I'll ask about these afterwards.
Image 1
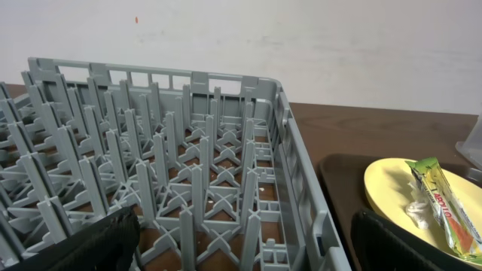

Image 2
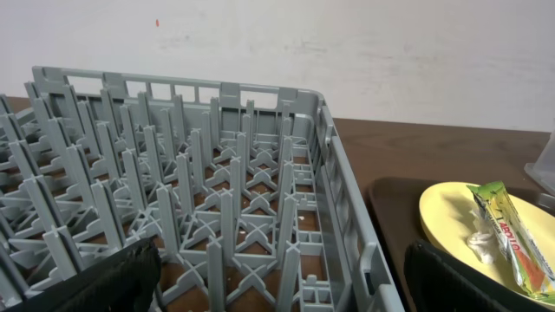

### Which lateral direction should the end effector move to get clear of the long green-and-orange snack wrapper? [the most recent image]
left

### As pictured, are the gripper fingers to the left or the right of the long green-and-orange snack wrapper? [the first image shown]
left

